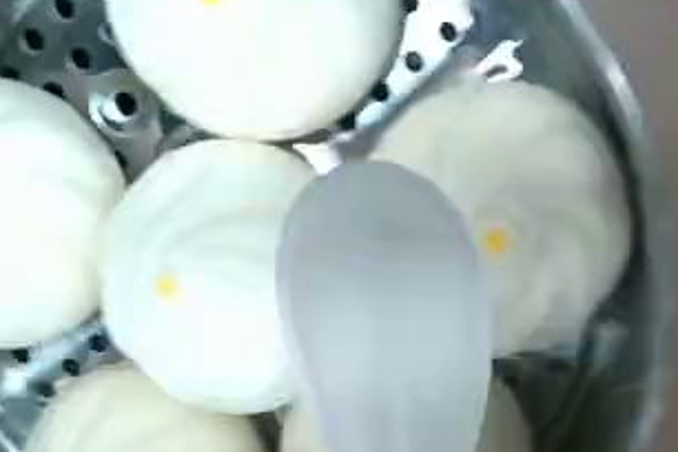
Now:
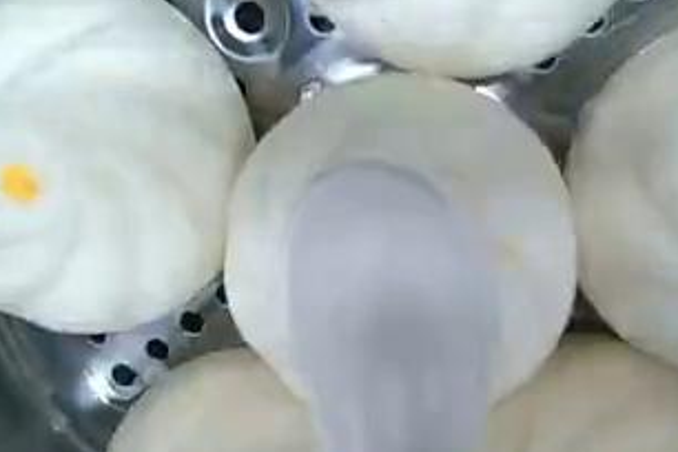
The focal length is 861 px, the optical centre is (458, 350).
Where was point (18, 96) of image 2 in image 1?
out of view
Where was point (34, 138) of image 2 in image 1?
out of view
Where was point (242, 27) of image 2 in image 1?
[120, 111]
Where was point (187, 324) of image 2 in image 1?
[94, 345]
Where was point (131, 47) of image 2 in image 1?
[21, 132]
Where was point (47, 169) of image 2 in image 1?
out of view
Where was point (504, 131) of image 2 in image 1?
[298, 180]
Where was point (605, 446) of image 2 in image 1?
hidden
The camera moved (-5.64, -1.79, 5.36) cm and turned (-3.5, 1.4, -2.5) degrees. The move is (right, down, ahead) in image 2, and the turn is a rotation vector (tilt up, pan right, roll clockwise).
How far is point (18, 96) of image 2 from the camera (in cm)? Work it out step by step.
Same point in image 1: out of view, so can't triangulate
Estimated depth: about 16.4 cm
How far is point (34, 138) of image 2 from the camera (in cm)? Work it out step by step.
Same point in image 1: out of view, so can't triangulate
Estimated depth: about 16.5 cm
